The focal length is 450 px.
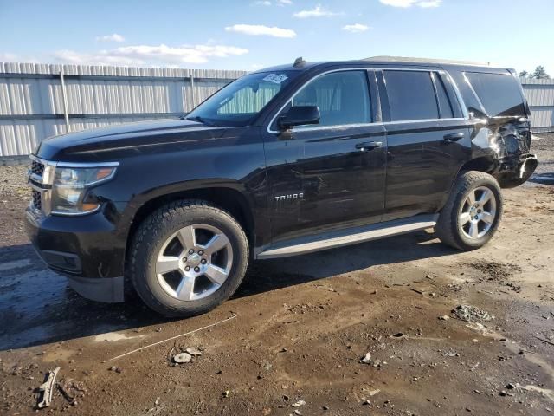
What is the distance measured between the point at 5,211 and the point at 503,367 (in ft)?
23.7

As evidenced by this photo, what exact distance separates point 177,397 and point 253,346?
0.72 meters

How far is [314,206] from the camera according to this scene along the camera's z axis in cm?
402

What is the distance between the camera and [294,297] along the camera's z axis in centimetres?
405

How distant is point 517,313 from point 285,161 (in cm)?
232

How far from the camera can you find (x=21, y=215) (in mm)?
6875

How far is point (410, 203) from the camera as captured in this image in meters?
4.70

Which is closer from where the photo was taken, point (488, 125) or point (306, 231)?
point (306, 231)

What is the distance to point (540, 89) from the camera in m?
21.3

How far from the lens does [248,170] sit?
3648 mm

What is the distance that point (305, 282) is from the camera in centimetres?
439

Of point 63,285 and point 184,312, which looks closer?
point 184,312

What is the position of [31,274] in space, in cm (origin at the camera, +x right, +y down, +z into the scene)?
(-250, 67, 454)

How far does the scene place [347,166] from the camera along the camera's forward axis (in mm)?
4125

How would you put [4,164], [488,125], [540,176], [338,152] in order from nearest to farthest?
[338,152], [488,125], [540,176], [4,164]

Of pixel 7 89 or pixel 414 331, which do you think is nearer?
pixel 414 331

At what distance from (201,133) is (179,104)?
37.8 feet

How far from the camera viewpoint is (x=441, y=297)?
402 centimetres

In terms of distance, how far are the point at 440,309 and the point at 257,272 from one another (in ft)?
6.01

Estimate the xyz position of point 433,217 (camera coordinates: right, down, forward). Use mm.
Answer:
(1754, 102, 4996)

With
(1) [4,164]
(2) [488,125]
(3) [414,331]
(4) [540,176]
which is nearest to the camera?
(3) [414,331]

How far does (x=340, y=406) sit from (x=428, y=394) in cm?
55

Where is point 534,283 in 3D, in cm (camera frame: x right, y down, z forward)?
(251, 74, 433)
